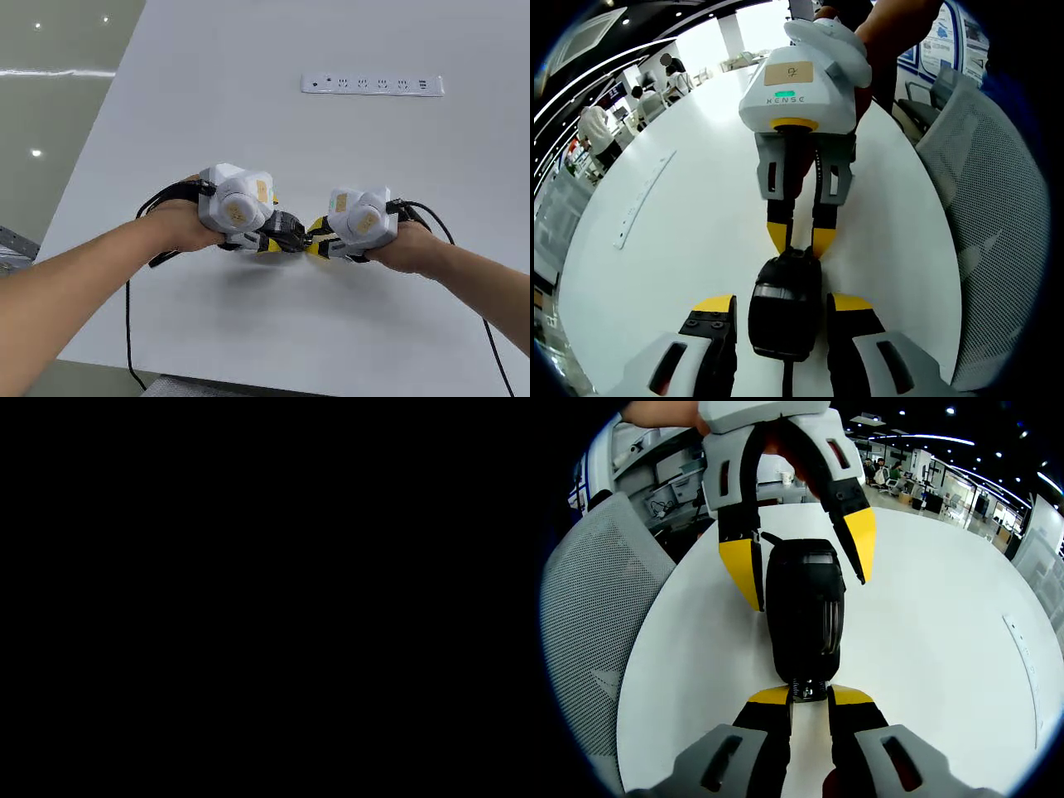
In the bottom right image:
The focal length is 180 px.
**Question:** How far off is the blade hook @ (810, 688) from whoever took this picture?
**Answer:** 0.106 m

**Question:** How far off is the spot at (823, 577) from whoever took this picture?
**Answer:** 0.091 m

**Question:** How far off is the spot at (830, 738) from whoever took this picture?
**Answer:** 0.097 m

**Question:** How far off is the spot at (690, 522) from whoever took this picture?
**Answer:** 1.237 m

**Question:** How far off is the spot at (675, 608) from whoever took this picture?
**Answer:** 0.180 m

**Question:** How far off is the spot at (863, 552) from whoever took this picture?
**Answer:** 0.107 m

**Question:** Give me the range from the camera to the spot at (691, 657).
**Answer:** 0.139 m

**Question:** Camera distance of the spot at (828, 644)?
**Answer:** 0.096 m

